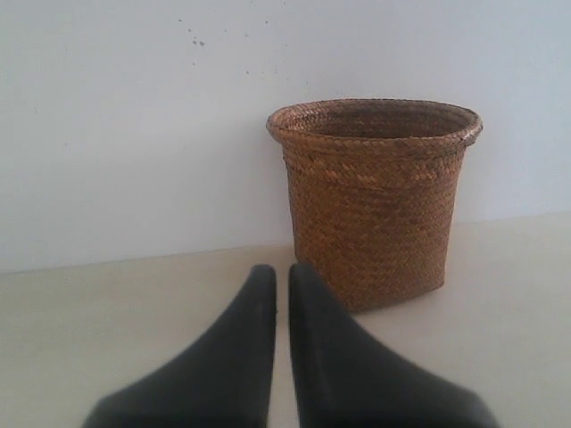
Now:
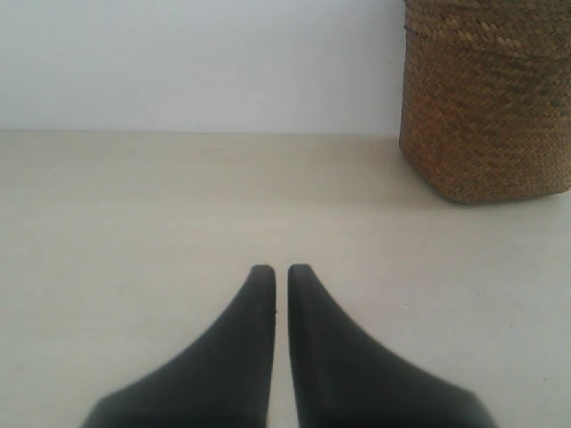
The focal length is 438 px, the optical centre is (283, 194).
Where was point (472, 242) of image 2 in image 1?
hidden
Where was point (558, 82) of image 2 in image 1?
[412, 205]
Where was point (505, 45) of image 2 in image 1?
[364, 181]
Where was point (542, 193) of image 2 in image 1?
[421, 293]
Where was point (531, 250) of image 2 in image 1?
[417, 355]
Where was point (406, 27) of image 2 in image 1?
[284, 159]
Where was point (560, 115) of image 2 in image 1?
[420, 230]
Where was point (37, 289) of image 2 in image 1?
out of view
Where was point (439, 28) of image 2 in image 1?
[309, 167]
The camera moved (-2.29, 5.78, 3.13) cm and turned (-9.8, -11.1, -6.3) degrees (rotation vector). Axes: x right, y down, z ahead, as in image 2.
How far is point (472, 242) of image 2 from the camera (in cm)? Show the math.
In image 1: hidden, so can't triangulate
Depth ≈ 44.8 cm
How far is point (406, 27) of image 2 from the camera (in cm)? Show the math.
In image 1: (284, 159)
Lens distortion: small
Without the rotation = (284, 159) rotated by (9.8, 11.1, 6.3) degrees = (380, 85)
Disparity in y = 85 - 27 = 58 px
Pixels from centre = 85 - 194 = -109 px
Depth = (focal length × move down - pixels from centre × move ahead) / disparity = (438 × 5.78 - (-109) × 3.13) / 58 = (2531.64 - (-341.17)) / 58 = 2872.81 / 58 = 49.5 cm
